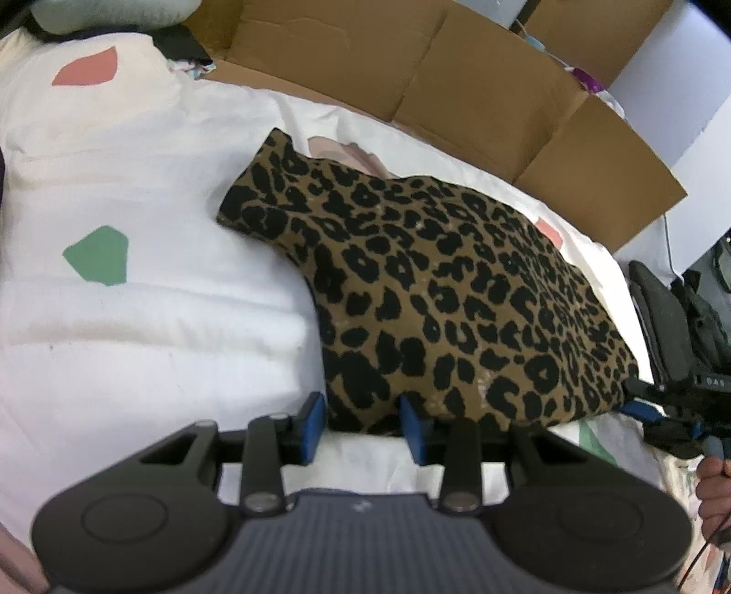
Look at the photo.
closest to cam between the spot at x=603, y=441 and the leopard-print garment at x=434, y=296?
leopard-print garment at x=434, y=296

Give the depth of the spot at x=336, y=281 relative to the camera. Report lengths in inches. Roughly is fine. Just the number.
7

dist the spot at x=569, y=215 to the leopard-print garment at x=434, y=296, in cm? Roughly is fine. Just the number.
38

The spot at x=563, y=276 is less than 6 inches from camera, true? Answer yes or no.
No.

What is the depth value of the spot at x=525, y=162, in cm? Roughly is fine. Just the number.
40

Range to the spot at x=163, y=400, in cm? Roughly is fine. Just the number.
13

